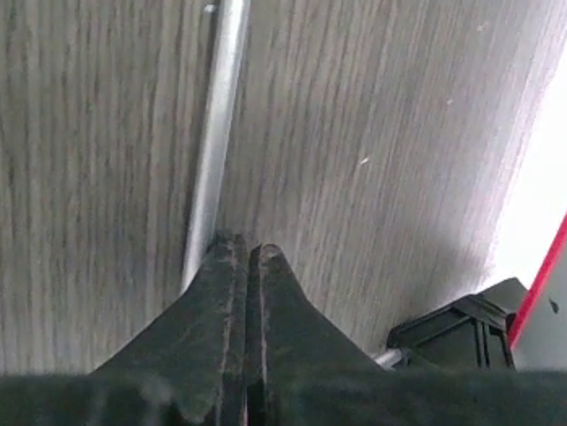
<question>Is the point at (39, 20) at less than 2 inches from the camera?</question>
<answer>No.</answer>
<question>depth from camera for the point at (428, 148)
Give it in inches.</question>
<answer>7.7</answer>
<question>Estimate depth: the point at (389, 306). Give it in inches.</question>
<answer>9.0</answer>
<question>How far is the point at (281, 332) from where the picture was taken? Give it in inches.</question>
<answer>3.7</answer>
<question>How far apart, point to point, are the point at (54, 273) and the point at (77, 173)? Give it in inches.</question>
<answer>0.8</answer>
<question>Camera distance of the point at (54, 273)? Give it in inches.</question>
<answer>4.7</answer>
